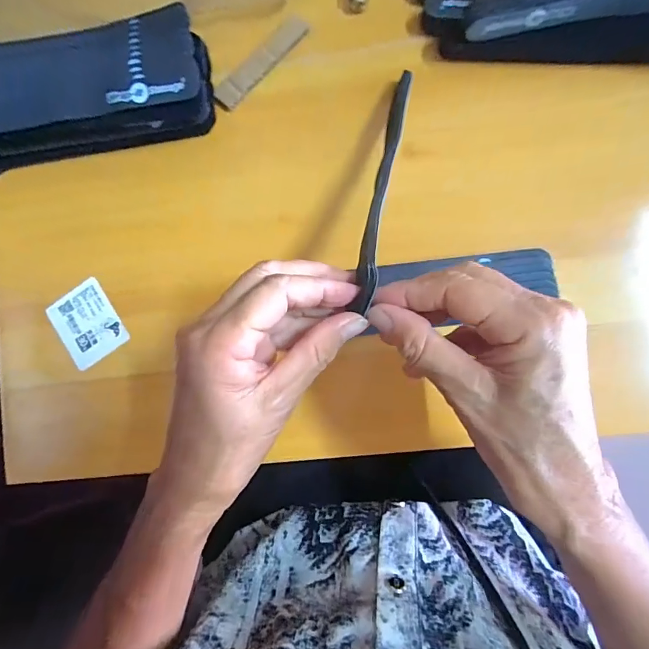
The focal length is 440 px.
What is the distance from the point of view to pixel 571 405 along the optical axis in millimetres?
177

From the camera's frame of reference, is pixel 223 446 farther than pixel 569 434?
Yes

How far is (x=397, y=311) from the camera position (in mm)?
210

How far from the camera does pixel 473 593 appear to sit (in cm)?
26.6

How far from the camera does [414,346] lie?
20.3 cm

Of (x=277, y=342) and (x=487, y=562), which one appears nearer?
(x=277, y=342)

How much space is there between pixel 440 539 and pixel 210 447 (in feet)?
0.620

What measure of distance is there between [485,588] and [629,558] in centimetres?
11.3

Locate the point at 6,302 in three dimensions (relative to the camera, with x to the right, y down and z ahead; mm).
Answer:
(-262, -18, 362)

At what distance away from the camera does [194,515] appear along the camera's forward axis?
208 millimetres

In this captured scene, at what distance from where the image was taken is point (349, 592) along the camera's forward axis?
0.902 ft

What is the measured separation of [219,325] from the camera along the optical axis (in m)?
0.190

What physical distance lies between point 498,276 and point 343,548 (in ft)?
0.696

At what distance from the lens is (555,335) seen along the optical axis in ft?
0.571

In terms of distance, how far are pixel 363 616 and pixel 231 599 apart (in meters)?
0.092

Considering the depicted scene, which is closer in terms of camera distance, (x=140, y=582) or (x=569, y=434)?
(x=569, y=434)

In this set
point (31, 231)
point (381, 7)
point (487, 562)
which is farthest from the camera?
point (31, 231)

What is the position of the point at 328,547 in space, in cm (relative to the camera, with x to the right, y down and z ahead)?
(0.3, 15.9, 31.3)

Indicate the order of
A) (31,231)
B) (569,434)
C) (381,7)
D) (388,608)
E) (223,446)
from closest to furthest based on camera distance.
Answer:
(569,434) → (223,446) → (388,608) → (381,7) → (31,231)

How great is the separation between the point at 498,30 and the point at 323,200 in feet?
0.527

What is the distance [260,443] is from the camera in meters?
0.208

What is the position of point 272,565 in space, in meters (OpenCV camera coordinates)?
(-0.037, 0.172, 0.313)

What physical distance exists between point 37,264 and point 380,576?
1.180ft
